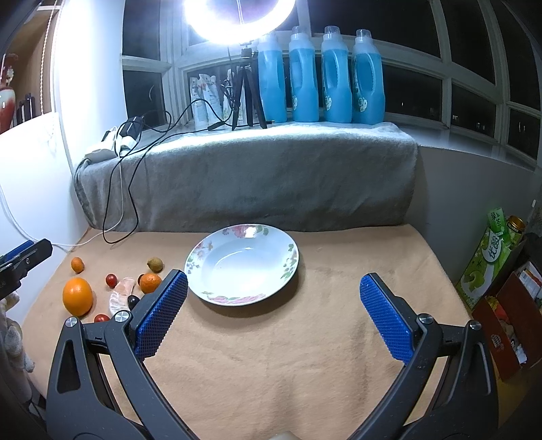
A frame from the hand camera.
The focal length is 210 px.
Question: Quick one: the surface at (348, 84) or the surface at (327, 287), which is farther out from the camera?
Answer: surface at (348, 84)

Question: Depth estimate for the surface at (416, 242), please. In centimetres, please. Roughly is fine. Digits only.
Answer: 32

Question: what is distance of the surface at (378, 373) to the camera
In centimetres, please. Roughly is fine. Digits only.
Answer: 16

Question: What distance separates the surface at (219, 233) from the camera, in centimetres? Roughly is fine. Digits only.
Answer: 38

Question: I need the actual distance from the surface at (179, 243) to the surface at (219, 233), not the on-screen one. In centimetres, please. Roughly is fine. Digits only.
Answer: 10

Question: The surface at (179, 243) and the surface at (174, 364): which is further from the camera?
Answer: surface at (179, 243)

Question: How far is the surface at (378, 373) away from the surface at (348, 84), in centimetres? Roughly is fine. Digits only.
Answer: 60

